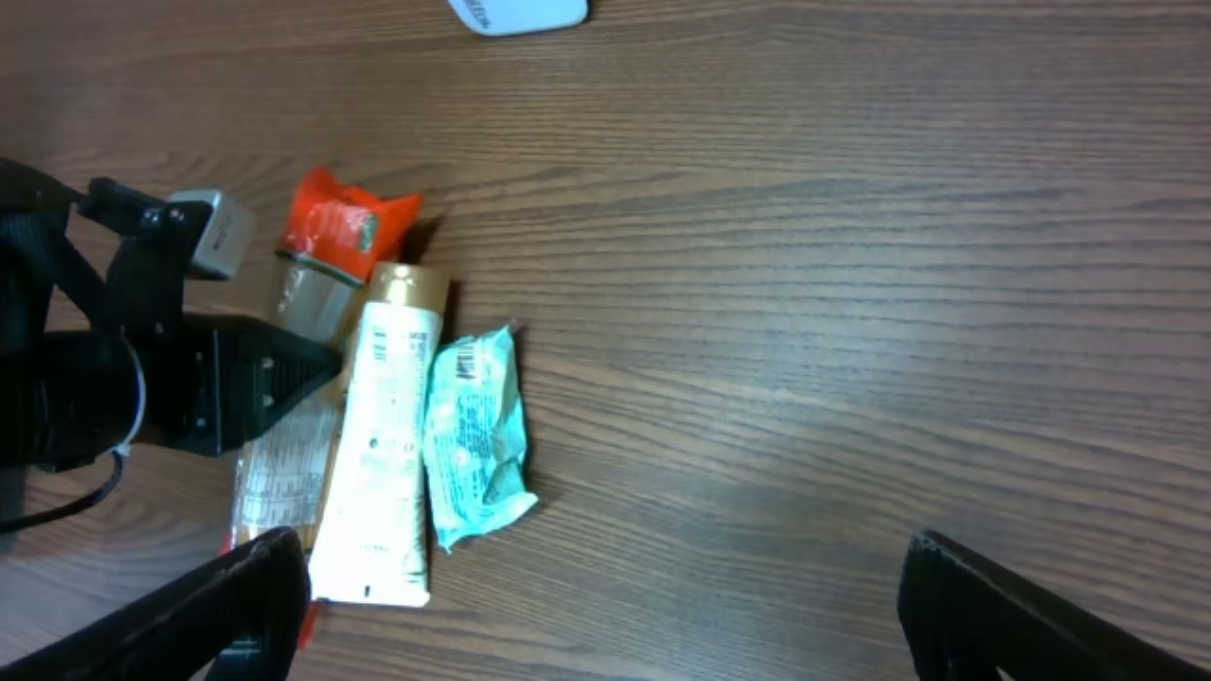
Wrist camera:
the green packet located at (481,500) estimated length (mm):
113
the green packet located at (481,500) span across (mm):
57
